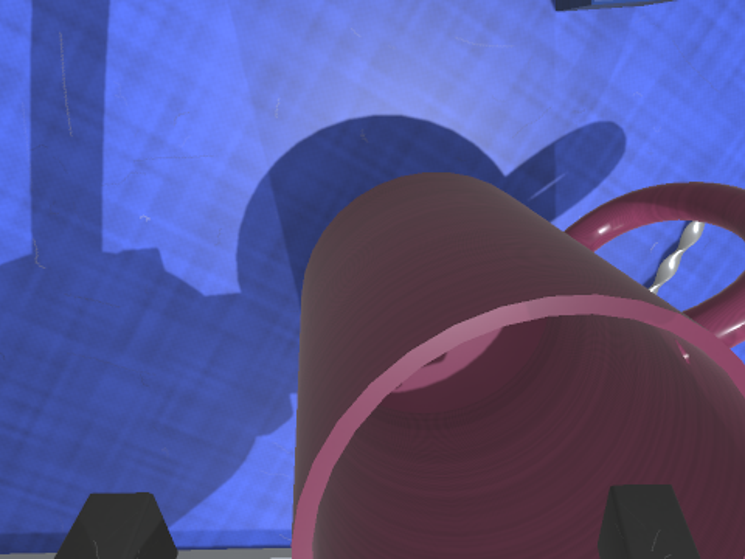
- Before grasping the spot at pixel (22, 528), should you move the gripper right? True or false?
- False.
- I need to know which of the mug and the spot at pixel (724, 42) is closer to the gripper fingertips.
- The mug.
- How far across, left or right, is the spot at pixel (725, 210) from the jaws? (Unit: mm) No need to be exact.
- Right by 73 millimetres.
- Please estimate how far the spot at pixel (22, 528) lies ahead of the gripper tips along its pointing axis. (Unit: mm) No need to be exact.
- 60 millimetres.
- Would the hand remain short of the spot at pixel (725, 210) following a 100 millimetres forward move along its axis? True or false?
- False.
